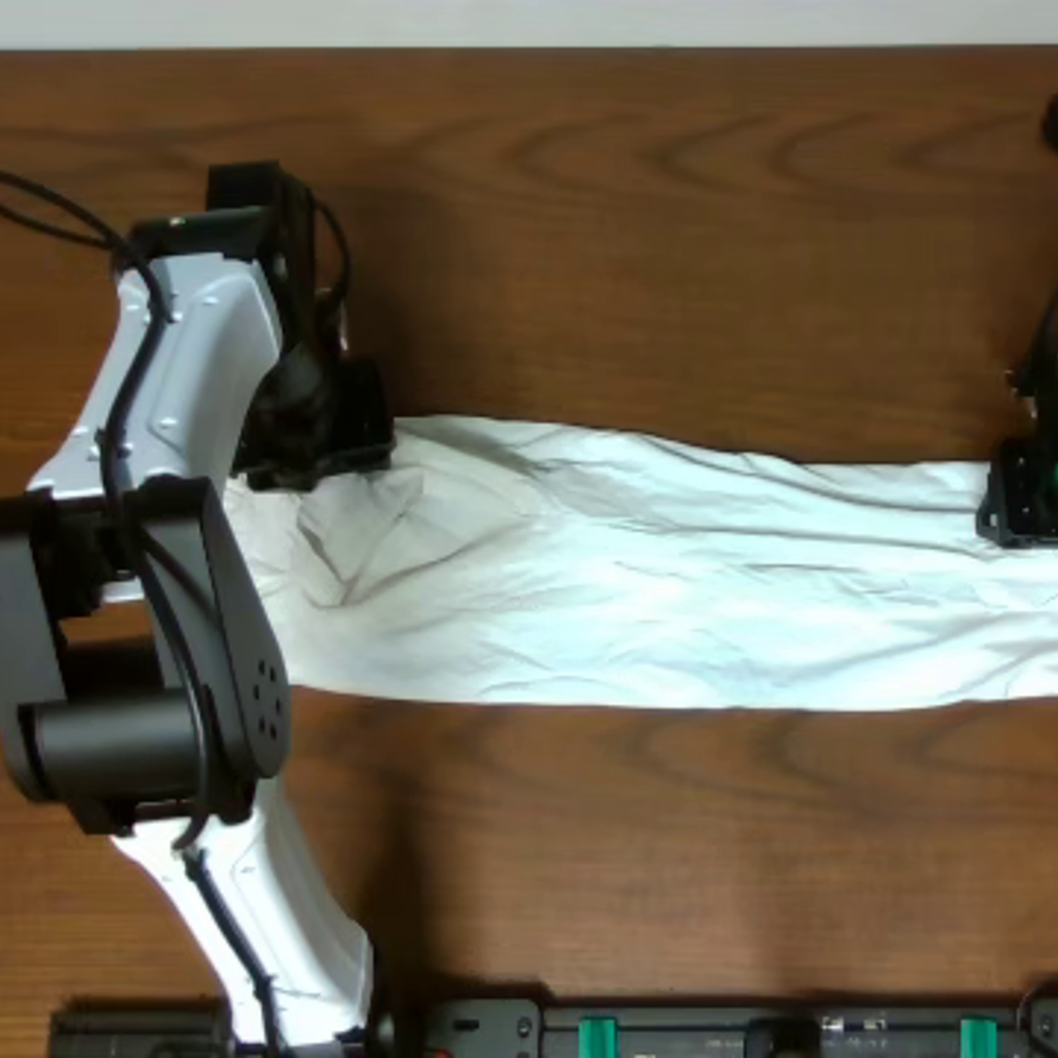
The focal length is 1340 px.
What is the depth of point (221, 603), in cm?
50.0
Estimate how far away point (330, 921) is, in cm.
67.4
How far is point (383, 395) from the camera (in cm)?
82.8
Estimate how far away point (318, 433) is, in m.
0.80
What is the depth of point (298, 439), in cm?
80.0
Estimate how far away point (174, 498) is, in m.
0.50
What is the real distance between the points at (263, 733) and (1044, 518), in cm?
49.6
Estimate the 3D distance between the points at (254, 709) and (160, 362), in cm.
15.9
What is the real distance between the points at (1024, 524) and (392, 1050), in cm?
47.0
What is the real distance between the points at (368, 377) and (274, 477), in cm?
8.5
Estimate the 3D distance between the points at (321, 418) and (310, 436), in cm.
1.6
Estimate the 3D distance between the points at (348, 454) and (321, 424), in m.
0.04
